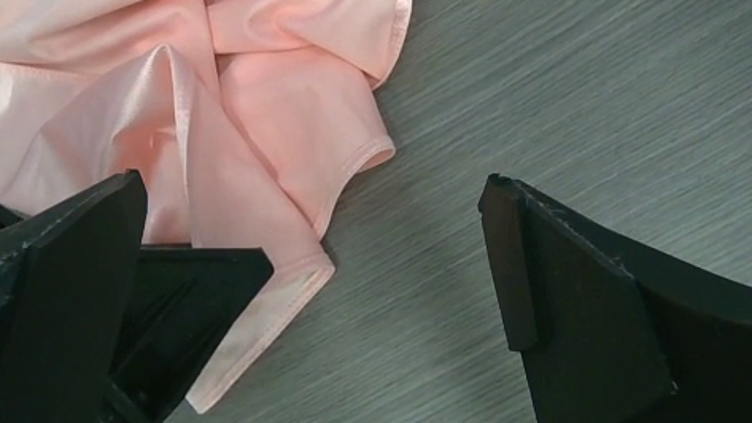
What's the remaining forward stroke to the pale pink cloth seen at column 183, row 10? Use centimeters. 19.5 centimeters.
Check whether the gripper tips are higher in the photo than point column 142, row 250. Yes.
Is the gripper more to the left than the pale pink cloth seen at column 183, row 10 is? No.
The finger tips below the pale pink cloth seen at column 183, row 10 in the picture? Yes.
